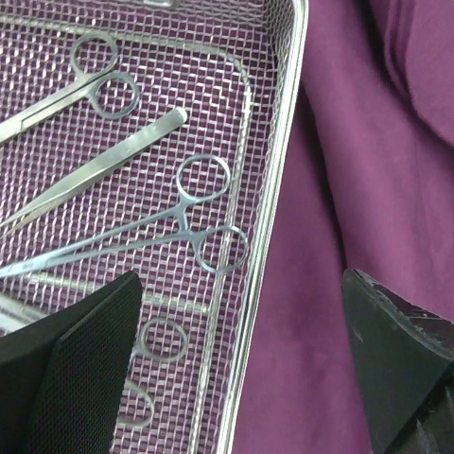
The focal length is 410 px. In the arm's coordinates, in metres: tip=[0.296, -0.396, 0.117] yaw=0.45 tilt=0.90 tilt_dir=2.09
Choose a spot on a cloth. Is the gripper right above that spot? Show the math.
Cloth: at (403, 75)
Spot straight below the gripper: (247, 272)
Error right in the picture ≈ 0.083 m
Error up in the picture ≈ 0.108 m
Picture right, in the arm's axes = (cos(yaw), sin(yaw)) = (cos(0.45), sin(0.45)) = (0.900, 0.435)
Picture up, in the arm's axes = (-sin(yaw), cos(yaw)) = (-0.435, 0.900)
Move = error right · picture right + error up · picture up = 0.083 · (0.900, 0.435) + 0.108 · (-0.435, 0.900) = (0.028, 0.133) m
New position = tip + move = (0.296, -0.396) + (0.028, 0.133) = (0.324, -0.263) m
Length of the move = √(0.028² + 0.133²) = 0.136 m
Lined up (within 0.02 m)? 0.136 ≥ 0.02, so no
